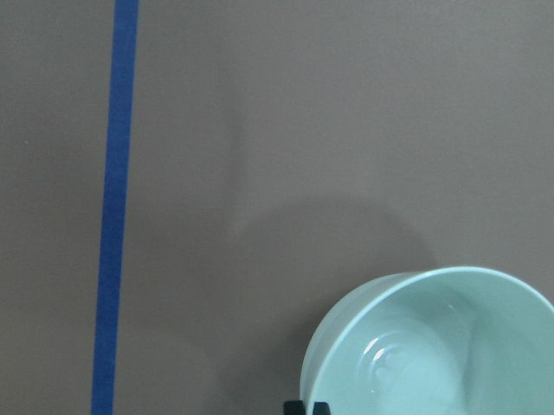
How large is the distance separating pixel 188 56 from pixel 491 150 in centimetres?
15.6

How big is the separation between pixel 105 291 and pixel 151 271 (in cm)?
2.4

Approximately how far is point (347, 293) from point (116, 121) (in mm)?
138

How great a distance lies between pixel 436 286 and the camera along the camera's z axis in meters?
0.203

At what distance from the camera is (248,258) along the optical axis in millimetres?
193

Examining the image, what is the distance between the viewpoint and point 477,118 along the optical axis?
0.667ft

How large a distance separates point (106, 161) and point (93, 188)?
14 mm

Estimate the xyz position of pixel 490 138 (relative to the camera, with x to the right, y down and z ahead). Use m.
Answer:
(0.108, -0.036, 0.205)

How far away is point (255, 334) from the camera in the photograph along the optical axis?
0.645ft

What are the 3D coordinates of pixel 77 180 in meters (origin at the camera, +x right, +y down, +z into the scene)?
(-0.090, -0.013, 0.180)

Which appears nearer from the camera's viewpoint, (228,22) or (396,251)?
(228,22)

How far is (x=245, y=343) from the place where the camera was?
0.196 meters

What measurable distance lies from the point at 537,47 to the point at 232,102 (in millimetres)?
159

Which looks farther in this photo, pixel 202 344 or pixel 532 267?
pixel 532 267

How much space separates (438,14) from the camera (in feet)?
0.646

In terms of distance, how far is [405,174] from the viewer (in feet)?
0.656

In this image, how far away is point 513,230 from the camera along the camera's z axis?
0.212 m

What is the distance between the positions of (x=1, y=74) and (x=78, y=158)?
0.155 ft

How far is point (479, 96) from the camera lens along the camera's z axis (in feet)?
0.664

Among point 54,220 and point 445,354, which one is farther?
point 445,354

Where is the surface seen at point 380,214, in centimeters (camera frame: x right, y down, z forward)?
(5.1, 0.2, 20.0)
